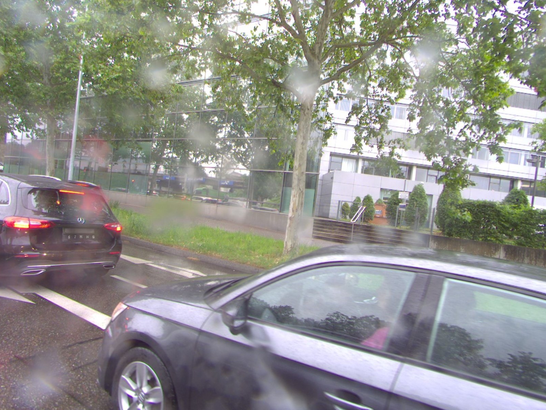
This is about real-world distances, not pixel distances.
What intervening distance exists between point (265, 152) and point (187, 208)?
35.7 ft

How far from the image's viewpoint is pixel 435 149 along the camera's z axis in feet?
27.9

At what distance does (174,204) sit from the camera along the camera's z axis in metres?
25.7

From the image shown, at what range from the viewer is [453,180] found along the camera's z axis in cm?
895

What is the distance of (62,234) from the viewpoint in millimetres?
4758

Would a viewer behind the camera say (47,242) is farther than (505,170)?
No

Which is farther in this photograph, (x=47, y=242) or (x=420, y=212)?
(x=420, y=212)

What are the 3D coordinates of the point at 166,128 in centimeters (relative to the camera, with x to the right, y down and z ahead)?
(-1202, -836, 3859)

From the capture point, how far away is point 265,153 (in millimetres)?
30390

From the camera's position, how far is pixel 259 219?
21.5 metres

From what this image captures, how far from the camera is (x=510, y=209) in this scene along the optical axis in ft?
48.7

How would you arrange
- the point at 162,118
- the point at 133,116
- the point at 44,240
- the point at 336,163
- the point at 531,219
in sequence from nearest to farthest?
the point at 44,240 < the point at 162,118 < the point at 531,219 < the point at 133,116 < the point at 336,163

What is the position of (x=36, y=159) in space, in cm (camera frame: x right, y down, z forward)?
(-2624, -489, 3793)

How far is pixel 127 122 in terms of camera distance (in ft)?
56.0

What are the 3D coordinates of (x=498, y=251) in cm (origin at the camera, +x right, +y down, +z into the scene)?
(991, 195, 1461)

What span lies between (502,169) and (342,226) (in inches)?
1475

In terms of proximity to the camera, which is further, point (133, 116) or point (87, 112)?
point (87, 112)

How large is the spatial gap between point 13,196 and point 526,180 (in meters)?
57.1

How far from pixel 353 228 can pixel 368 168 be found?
33974 mm

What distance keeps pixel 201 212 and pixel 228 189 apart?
280cm

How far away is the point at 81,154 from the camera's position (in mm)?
33151

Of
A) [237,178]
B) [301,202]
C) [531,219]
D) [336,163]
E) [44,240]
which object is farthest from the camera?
[336,163]

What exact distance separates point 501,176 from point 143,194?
4523 centimetres
